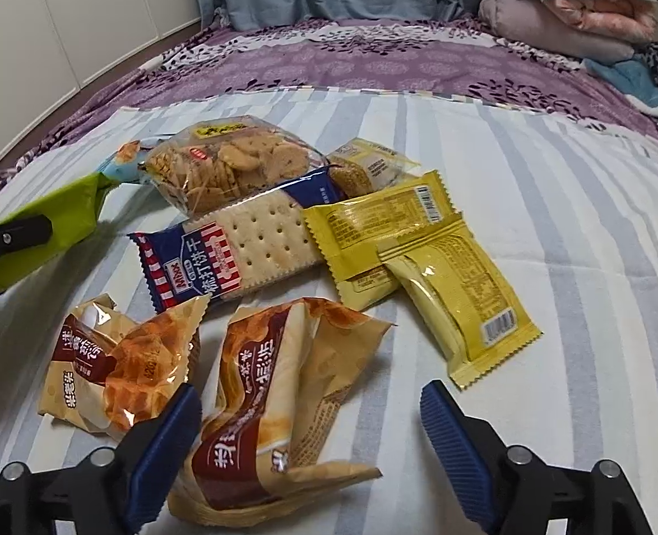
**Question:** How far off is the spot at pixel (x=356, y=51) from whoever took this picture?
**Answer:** 0.759 metres.

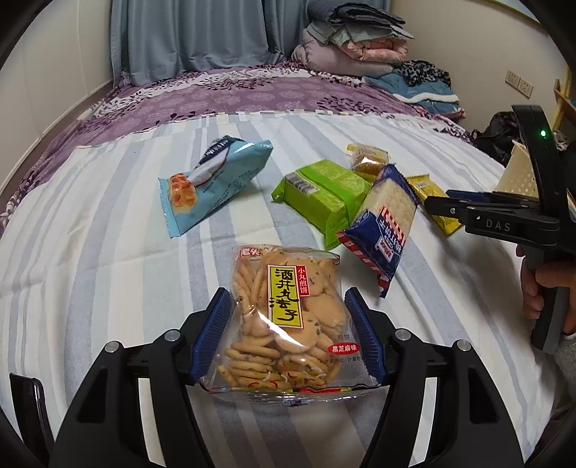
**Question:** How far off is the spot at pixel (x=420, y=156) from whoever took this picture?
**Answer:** 0.290 metres.

